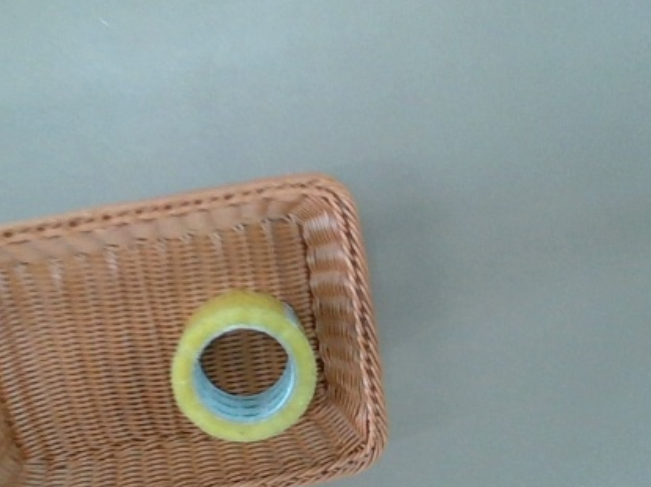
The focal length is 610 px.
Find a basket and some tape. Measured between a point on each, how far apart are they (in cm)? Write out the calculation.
Basket: at (115, 214), depth ≈ 42.5 cm
Tape: at (191, 379), depth ≈ 46.7 cm
Difference across the image ≈ 13.1 cm
Depth difference = 46.7 - 42.5 = 4.2 cm
Straight-line distance = √(difference across the image² + depth difference²) = √(13.1² + 4.2²) = 13.8 cm
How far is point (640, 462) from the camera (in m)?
0.565
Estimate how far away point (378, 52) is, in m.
0.477
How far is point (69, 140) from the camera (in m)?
0.474
